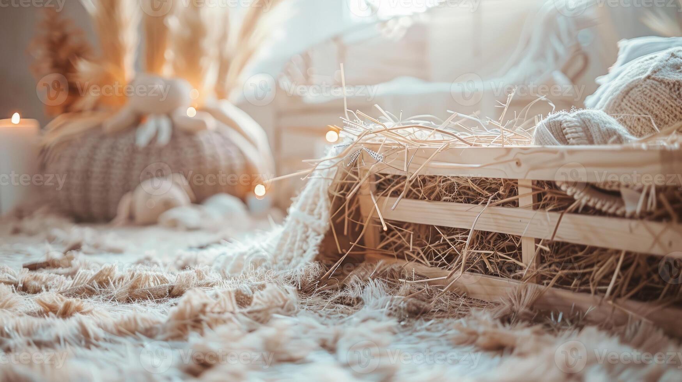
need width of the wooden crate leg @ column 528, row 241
1.7 centimeters
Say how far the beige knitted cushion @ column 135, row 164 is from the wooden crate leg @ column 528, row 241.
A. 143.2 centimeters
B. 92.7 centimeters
B
